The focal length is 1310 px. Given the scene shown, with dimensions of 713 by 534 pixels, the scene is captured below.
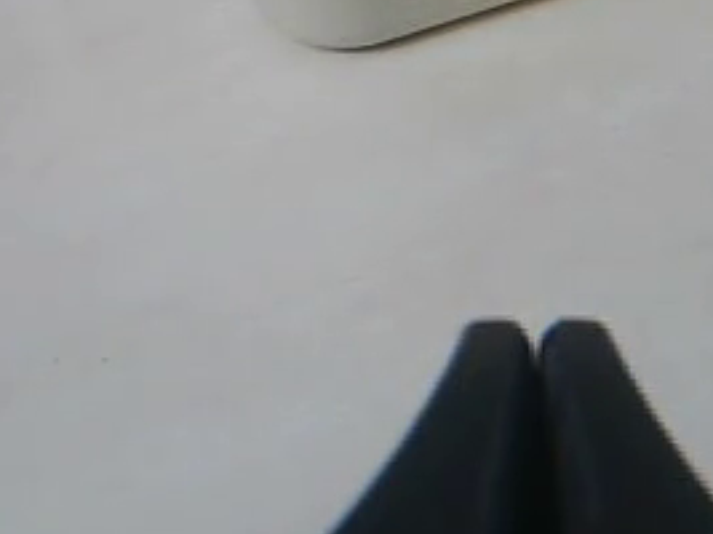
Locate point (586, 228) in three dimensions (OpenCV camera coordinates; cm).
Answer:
(8.0, -1.3, 45.7)

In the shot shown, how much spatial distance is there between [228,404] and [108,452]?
3.9 centimetres

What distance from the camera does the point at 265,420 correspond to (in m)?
0.443

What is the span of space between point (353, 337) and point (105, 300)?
91mm

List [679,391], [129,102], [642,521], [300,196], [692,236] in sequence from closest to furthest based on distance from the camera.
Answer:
[642,521] < [679,391] < [692,236] < [300,196] < [129,102]

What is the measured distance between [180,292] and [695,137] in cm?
19.1

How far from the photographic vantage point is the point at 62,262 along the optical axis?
0.493 m

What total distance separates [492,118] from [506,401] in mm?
399

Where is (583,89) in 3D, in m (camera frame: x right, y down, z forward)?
(0.086, -0.066, 0.491)

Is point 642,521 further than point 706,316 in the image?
No

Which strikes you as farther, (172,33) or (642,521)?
(172,33)

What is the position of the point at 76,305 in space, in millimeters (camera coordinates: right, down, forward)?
(-96, 12, 482)

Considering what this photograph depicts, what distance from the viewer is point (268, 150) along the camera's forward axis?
1.651 feet

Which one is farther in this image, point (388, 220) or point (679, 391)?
point (388, 220)

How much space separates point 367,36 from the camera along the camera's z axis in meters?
0.513

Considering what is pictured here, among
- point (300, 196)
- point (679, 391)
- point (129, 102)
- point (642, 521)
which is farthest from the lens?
point (129, 102)

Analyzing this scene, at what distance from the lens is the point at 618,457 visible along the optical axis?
3.61 inches

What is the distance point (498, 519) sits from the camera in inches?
3.45

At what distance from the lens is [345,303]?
0.460 m

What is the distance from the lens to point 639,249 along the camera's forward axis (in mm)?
449

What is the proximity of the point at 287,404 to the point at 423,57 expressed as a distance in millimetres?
151

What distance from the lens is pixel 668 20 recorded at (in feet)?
1.648

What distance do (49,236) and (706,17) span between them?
10.27 inches
